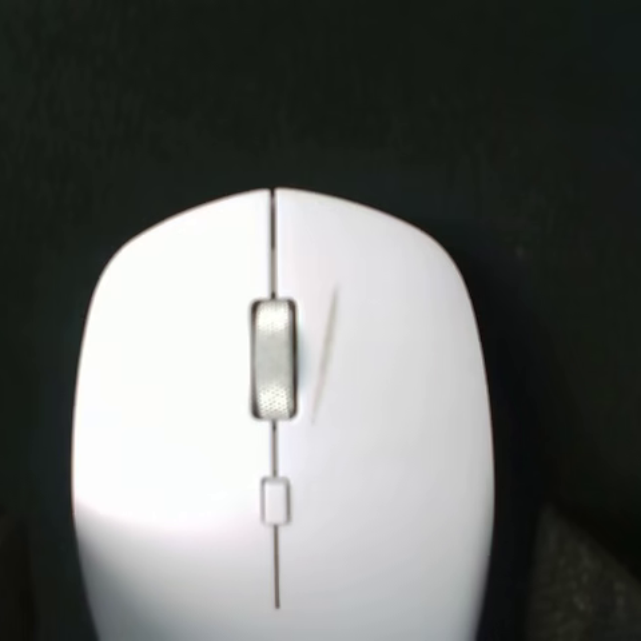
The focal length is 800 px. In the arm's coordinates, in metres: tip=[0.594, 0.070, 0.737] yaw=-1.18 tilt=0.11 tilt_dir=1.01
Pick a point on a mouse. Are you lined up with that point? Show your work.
Mouse: at (283, 440)
Going straight down, the gripper lands at: (278, 532)
Offset right in the image ≈ 0.000 m
Offset up in the image ≈ 0.022 m
Image right, in the arm's axes = (cos(yaw), sin(yaw)) = (cos(-1.18), sin(-1.18)) = (0.381, -0.925)
Image up, in the arm's axes = (-sin(yaw), cos(yaw)) = (0.925, 0.381)
Move = offset right * image right + offset up * image up = 0.000 * (0.381, -0.925) + 0.022 * (0.925, 0.381) = (0.020, 0.008) m
Target = tip + move = (0.594, 0.070) + (0.020, 0.008) = (0.614, 0.078) m
Length of the move = sqrt(0.020^2 + 0.008^2) = 0.022 m
Lined up (within 0.02 m)? 0.022 >= 0.02, so no
